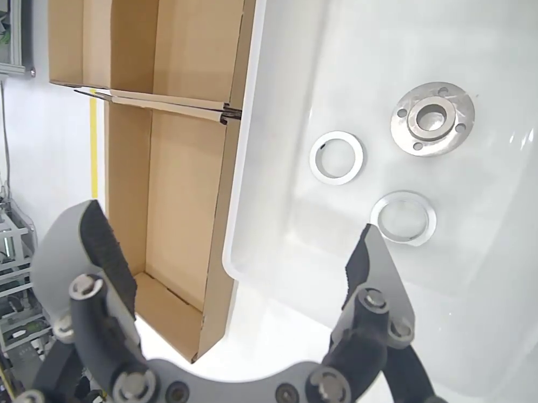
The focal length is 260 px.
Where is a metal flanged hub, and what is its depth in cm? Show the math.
Position in the image: (432, 119)
Edges: (432, 82), (432, 155)
Apparent span = 155 − 82 = 73 px
True span ≈ 5.5 cm
Distance = focal length × true span / apparent span = 260 × 5.5 / 73 = 19.6 cm
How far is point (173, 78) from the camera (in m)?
0.36
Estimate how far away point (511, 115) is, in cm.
16.9
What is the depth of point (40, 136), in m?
2.57
